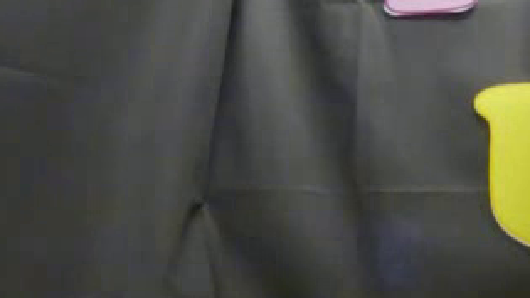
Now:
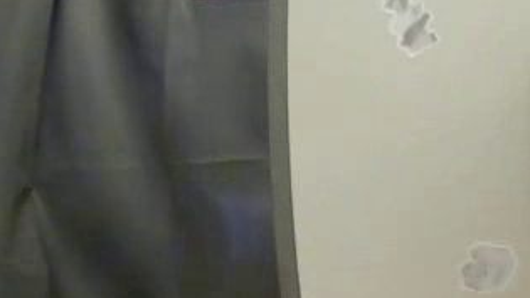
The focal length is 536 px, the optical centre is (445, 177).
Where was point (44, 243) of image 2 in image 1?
[211, 262]
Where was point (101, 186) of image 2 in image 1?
[282, 207]
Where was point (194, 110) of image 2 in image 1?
[390, 135]
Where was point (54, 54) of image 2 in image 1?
[232, 67]
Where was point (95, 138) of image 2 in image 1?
[277, 158]
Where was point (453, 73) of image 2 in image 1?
out of view
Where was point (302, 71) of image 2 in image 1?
out of view
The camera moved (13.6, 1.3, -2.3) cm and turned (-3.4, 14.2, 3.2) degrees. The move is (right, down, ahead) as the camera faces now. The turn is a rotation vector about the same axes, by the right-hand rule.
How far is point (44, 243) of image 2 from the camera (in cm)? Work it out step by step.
In image 1: (211, 262)
Lens distortion: too large to triangulate
Depth ≈ 83.0 cm
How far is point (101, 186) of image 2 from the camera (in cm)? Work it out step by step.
In image 1: (282, 207)
Lens distortion: too large to triangulate
Depth ≈ 88.4 cm
